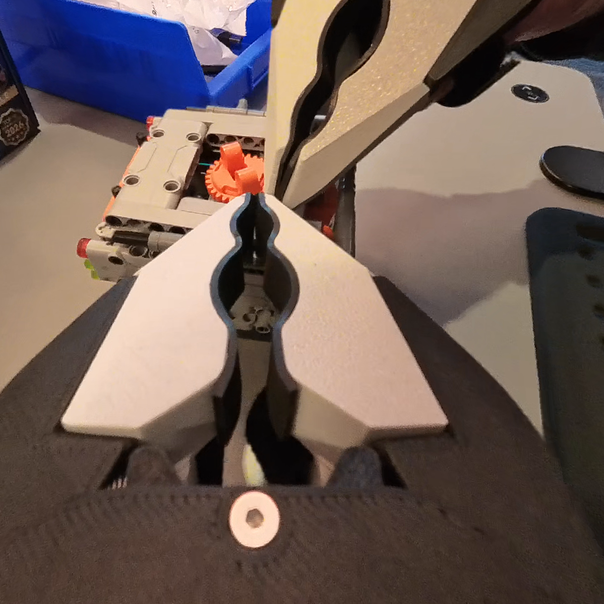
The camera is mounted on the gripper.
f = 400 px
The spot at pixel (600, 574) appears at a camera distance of 0.058 meters.
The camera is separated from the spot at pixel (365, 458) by 0.064 meters.
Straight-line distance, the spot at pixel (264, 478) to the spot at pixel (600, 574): 0.160 meters.
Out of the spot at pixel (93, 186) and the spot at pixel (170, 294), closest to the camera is the spot at pixel (170, 294).
